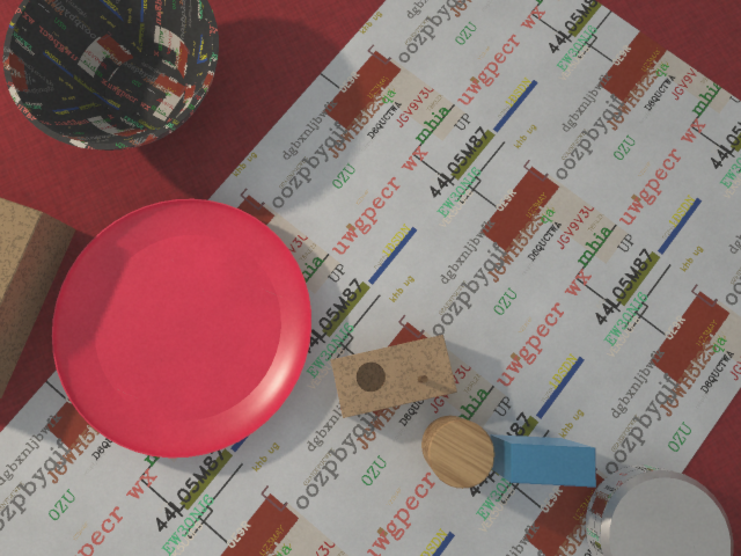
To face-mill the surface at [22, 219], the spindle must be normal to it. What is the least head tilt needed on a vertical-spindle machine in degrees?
0
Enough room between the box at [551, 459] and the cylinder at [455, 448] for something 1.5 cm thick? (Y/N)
N
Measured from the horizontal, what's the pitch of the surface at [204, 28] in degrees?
64
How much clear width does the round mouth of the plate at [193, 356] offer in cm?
18.0
